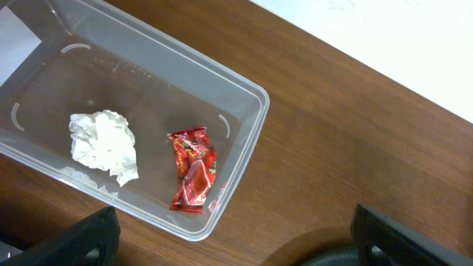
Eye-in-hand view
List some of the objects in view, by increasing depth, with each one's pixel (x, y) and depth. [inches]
1. crumpled white tissue: [103, 140], 11.2 in
2. red candy wrapper: [196, 155], 12.6 in
3. gray plastic bin: [67, 57], 13.6 in
4. white paper: [426, 46], 15.1 in

